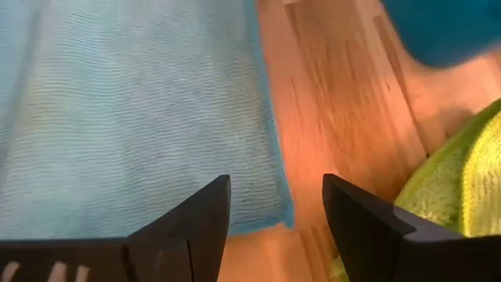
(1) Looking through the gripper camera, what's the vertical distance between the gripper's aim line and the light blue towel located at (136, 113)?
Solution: up: 2.2 cm
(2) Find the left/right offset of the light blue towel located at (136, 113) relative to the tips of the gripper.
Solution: left: 7.4 cm
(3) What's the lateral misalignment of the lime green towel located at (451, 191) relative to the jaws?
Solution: right: 6.7 cm
